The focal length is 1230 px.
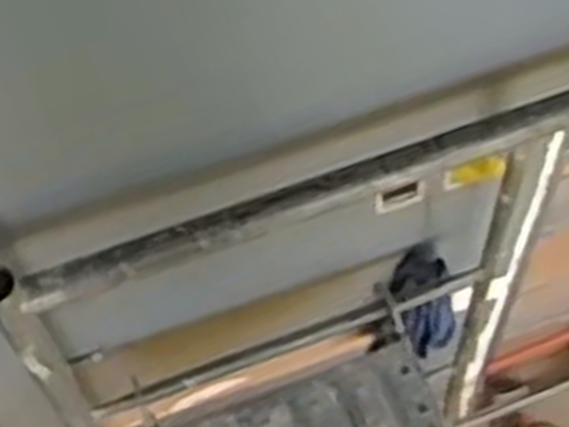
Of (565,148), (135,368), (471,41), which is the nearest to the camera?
(471,41)

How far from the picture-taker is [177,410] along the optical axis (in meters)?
1.973

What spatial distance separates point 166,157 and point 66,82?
6.30 inches

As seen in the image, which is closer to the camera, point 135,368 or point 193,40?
point 193,40

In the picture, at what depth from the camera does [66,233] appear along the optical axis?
1.500 m

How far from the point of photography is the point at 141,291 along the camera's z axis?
179.6 cm

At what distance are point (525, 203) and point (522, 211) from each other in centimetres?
1.5

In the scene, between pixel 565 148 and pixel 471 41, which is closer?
pixel 471 41

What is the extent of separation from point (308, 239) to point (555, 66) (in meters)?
0.462

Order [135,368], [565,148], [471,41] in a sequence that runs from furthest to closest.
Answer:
[135,368] > [565,148] > [471,41]

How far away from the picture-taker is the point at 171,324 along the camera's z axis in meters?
1.836

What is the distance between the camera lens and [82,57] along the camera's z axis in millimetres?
1502

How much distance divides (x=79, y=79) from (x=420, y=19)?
0.422 meters

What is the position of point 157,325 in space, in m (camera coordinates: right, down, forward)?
(-0.187, 0.166, 1.830)

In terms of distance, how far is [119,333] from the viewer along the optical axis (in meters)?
1.826

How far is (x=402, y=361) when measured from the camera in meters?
1.697

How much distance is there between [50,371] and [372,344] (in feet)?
2.314

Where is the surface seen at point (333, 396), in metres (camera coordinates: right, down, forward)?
(0.067, 0.250, 1.681)

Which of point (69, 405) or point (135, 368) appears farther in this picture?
point (135, 368)

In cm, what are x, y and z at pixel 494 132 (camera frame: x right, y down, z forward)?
(23.3, -9.0, 136.1)

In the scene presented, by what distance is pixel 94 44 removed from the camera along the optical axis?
150.3 centimetres

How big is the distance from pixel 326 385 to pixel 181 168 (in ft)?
1.184

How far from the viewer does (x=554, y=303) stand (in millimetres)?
2519
